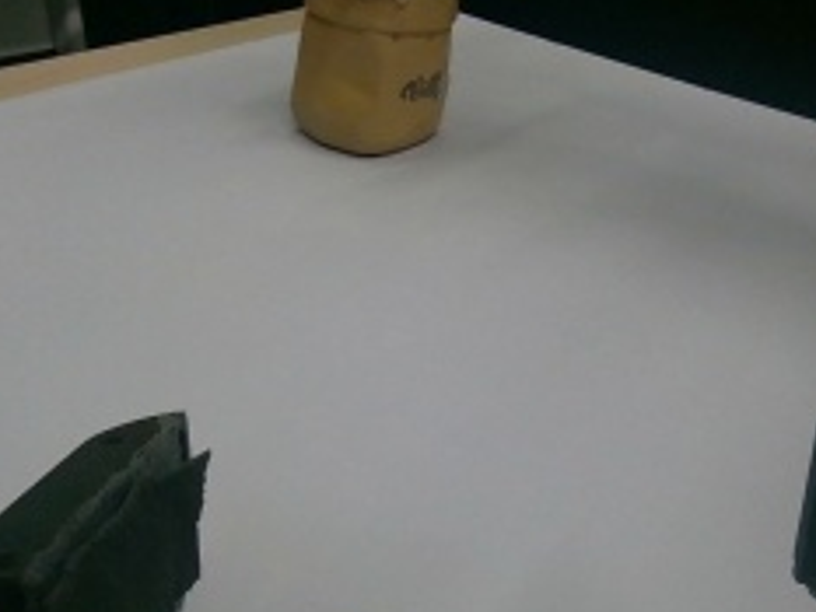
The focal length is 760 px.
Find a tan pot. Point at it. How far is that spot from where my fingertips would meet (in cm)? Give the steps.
Where the fingertips would meet: pixel (495, 456), depth ≈ 11.4 cm
Tan pot: pixel (376, 40), depth ≈ 35.2 cm
Ahead = object depth − fingertip depth = 35.2 − 11.4 = 23.8 cm
Right of the fingertips ≈ -3.5 cm
Down from the fingertips ≈ -17.8 cm
Distance = √(ahead² + right² + down²) = √(23.8² + (-3.5)² + (-17.8)²) = 29.9 cm
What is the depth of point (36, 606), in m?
0.06
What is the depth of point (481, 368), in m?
0.27
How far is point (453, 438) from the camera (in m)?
0.24
